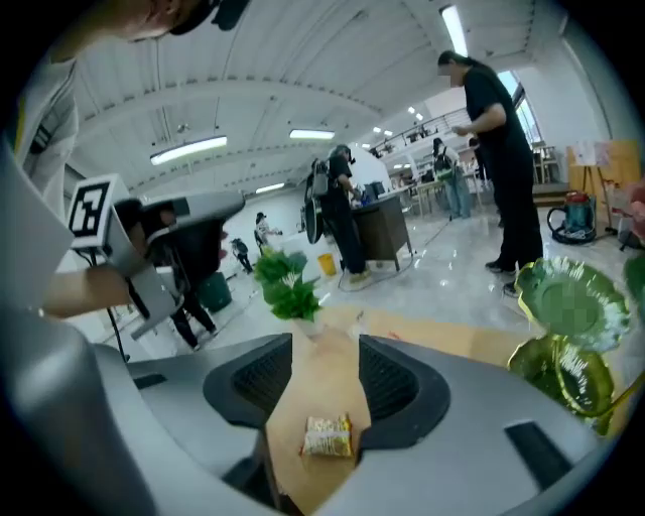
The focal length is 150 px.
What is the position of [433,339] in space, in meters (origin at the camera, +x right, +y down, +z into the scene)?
(0.266, 0.194, 0.300)

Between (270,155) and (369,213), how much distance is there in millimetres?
3243

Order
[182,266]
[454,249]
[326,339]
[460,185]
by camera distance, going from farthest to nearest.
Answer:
1. [460,185]
2. [454,249]
3. [326,339]
4. [182,266]

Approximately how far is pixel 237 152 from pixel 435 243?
13.445 ft

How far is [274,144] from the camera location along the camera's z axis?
9.820 feet

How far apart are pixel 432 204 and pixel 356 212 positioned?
3003 mm

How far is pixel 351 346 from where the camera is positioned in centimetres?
39.4

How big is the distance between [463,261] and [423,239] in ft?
3.015

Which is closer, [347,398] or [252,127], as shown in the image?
[347,398]

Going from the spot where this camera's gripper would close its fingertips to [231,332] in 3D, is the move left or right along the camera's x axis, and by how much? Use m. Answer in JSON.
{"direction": "left", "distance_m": 1.132}

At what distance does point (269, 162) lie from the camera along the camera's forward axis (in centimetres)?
377.6

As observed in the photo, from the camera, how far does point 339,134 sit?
3.526 meters

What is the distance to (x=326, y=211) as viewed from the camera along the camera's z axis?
1374 mm

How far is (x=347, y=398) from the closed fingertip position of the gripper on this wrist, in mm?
292

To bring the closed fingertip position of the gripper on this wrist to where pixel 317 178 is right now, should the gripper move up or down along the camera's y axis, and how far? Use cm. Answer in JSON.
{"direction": "up", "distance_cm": 76.7}

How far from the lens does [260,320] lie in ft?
5.312

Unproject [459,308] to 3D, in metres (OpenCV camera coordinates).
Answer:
(0.869, 0.320, 0.773)

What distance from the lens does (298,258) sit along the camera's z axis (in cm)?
52.0

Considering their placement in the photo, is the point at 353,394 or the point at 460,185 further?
the point at 460,185

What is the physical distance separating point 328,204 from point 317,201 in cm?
9.6

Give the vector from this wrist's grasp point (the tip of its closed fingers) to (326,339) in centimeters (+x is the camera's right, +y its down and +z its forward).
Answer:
(1.0, 20.2, 34.9)

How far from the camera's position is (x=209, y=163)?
2401 millimetres

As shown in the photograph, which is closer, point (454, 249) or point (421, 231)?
point (454, 249)

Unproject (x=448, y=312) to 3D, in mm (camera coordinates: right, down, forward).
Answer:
(800, 344, 793)

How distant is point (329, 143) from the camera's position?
3885 mm

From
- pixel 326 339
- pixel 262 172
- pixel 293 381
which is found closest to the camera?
pixel 293 381

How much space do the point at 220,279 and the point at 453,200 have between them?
4.616m
